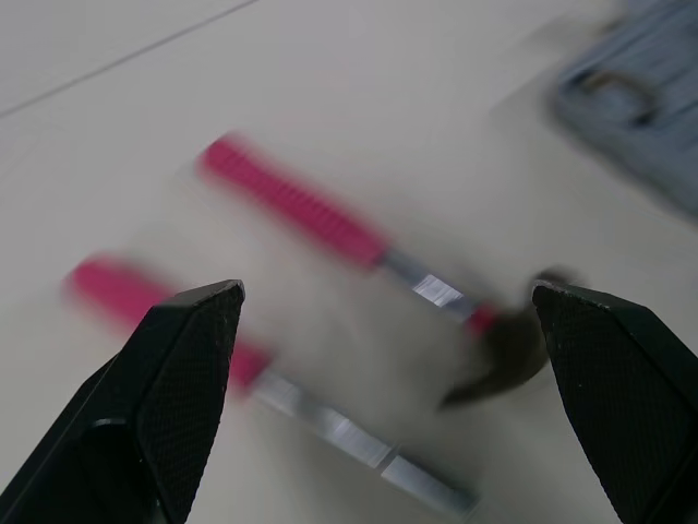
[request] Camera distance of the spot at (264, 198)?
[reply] 0.193 m.
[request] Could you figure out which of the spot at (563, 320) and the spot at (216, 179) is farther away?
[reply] The spot at (216, 179).
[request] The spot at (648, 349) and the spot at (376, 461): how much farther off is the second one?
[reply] 0.080 m.
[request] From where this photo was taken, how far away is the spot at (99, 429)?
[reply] 0.054 m.
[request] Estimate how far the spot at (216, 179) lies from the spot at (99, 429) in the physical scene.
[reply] 0.163 m.
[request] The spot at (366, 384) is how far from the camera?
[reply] 0.160 m.
